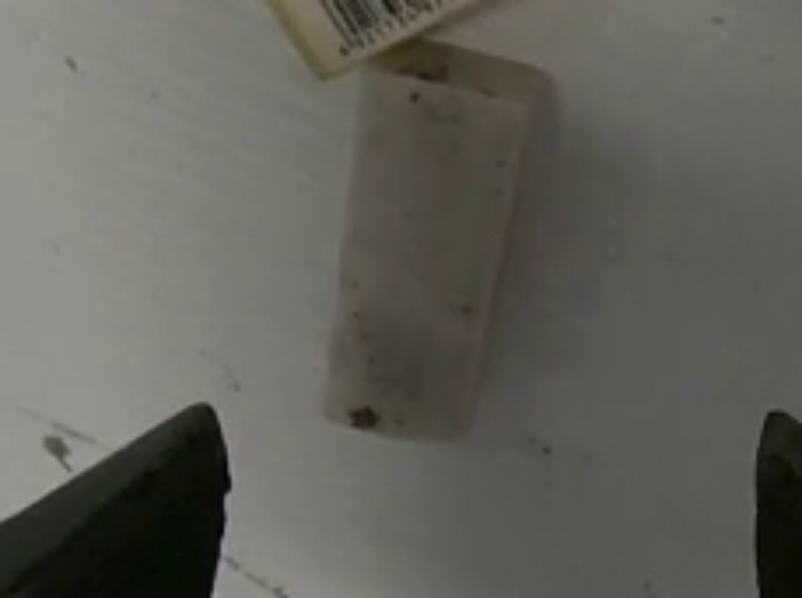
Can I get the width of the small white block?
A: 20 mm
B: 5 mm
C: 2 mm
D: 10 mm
A
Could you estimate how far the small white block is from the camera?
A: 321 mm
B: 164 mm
B
